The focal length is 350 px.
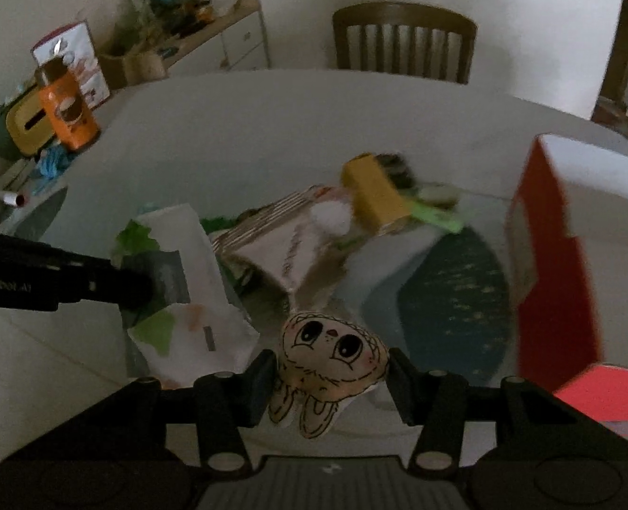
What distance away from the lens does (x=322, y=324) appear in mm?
117

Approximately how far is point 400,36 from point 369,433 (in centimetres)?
114.8

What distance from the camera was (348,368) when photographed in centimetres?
11.1

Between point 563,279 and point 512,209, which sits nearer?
point 563,279

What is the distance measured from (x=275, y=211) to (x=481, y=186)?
0.771ft

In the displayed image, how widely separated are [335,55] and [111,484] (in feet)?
4.484

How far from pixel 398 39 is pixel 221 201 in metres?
0.929

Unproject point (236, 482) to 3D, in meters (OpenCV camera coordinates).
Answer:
(-0.014, 0.038, 0.049)

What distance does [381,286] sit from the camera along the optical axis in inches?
11.77

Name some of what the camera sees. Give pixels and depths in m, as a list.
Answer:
- wooden chair [403,44]: 0.980 m
- table [287,114]: 0.500 m
- red box [556,266]: 0.198 m
- yellow box [374,190]: 0.314 m
- little bunny plush [332,351]: 0.113 m

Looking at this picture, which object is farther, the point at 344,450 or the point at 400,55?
the point at 400,55

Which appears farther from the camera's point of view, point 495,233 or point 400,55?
point 400,55

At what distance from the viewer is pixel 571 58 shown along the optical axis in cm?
82.0

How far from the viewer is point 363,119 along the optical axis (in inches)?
18.84

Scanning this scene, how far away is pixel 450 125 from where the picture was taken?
0.451 m

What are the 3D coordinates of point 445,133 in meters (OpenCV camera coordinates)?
(0.177, -0.168, 0.437)

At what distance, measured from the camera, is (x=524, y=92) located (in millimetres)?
1007

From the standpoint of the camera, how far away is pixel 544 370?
0.608 feet
